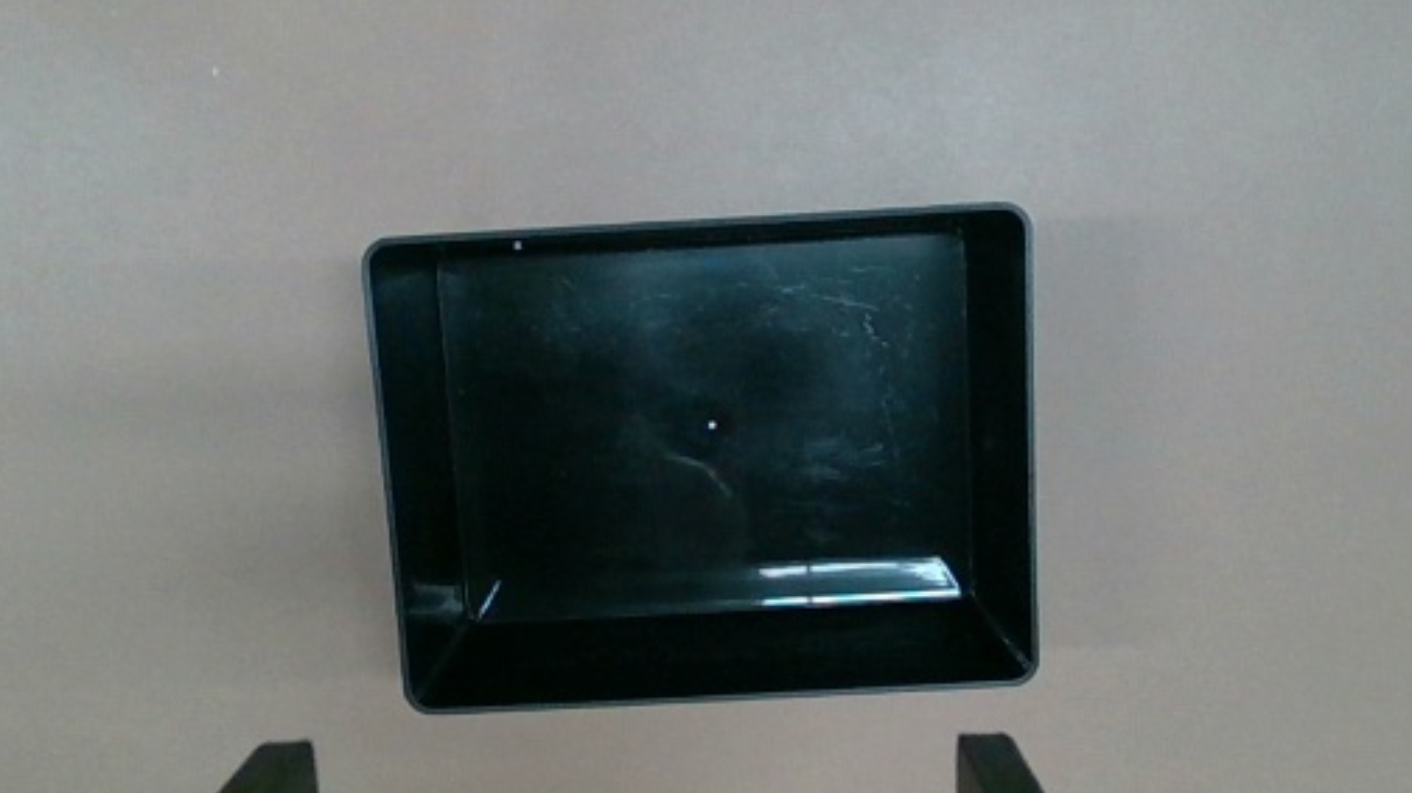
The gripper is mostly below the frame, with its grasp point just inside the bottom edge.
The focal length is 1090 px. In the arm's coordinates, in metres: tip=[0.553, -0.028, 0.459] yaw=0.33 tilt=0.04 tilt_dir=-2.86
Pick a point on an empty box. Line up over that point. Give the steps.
Empty box: at (995, 427)
Where the gripper would land: (716, 373)
Gap right in the picture ≈ 0.150 m
Gap up in the picture ≈ -0.026 m
Picture right, in the arm's axes = (cos(yaw), sin(yaw)) = (cos(0.33), sin(0.33)) = (0.946, 0.324)
Picture up, in the arm's axes = (-sin(yaw), cos(yaw)) = (-0.324, 0.946)
Move = gap right × picture right + gap up × picture up = 0.150 × (0.946, 0.324) + (-0.026) × (-0.324, 0.946) = (0.150, 0.024) m
New position = tip + move = (0.553, -0.028) + (0.150, 0.024) = (0.703, -0.004) m
Length of the move = √(0.150² + 0.024²) = 0.152 m
Lined up to begin with (within 0.02 m)? 0.152 ≥ 0.02, so no
